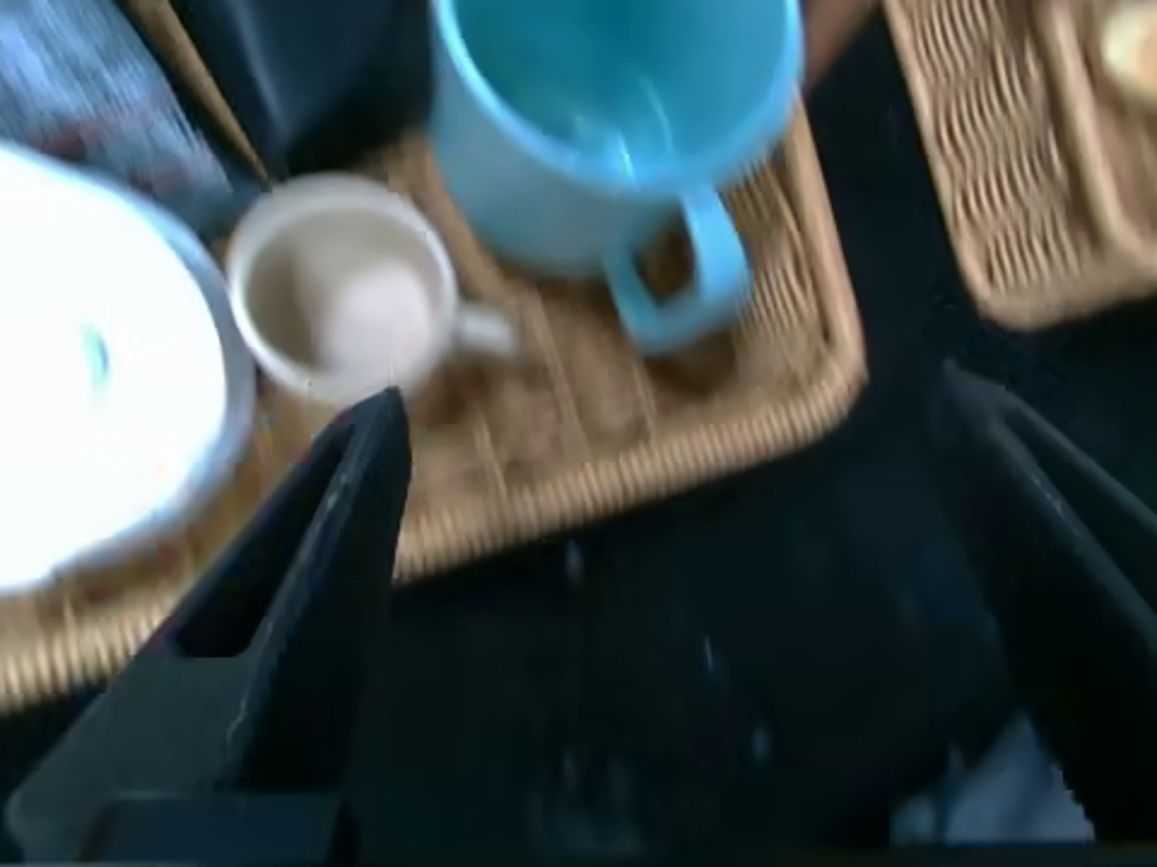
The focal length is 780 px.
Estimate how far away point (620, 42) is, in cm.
21.4
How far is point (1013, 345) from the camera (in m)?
0.293
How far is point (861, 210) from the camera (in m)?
0.283
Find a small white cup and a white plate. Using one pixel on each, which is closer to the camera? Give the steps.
Small white cup: pixel (343, 287), depth: about 22.3 cm
White plate: pixel (15, 362), depth: about 19.1 cm
Depths: 19.1 < 22.3
Answer: white plate
